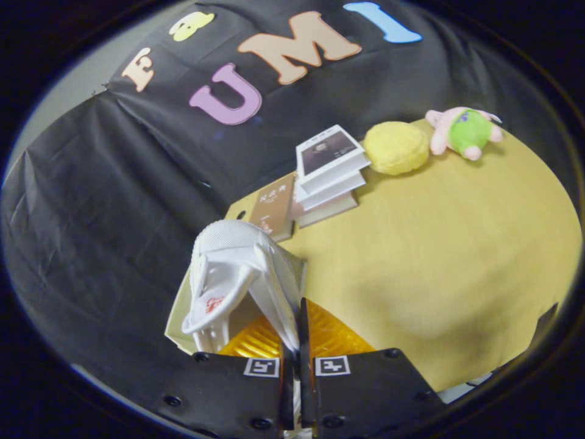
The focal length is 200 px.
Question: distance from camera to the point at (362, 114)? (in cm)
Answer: Somewhere near 68.2 cm.

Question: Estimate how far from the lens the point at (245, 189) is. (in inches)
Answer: Roughly 45.1 in.

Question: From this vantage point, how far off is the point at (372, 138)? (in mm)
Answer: Approximately 433 mm.

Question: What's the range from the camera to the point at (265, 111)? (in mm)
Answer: About 775 mm.

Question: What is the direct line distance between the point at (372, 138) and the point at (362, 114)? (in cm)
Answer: Looks like 37.6 cm.

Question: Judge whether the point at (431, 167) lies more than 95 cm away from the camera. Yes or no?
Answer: no

